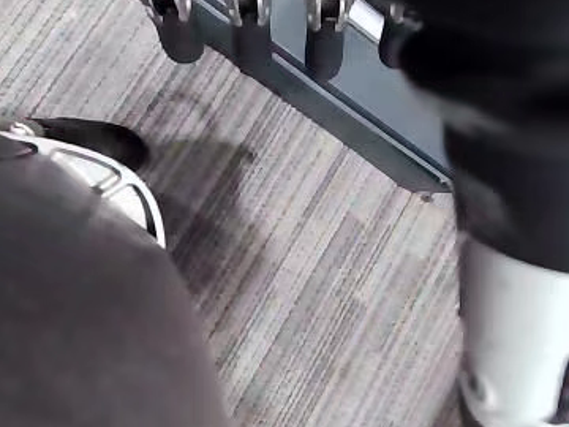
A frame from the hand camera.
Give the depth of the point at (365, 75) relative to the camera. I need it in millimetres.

469 mm.

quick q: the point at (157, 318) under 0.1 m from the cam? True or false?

False.

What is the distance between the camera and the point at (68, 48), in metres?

0.523 m.

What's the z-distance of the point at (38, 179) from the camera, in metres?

0.170 m.

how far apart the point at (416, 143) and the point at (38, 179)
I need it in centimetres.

39.1 cm.

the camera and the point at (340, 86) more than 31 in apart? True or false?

False.

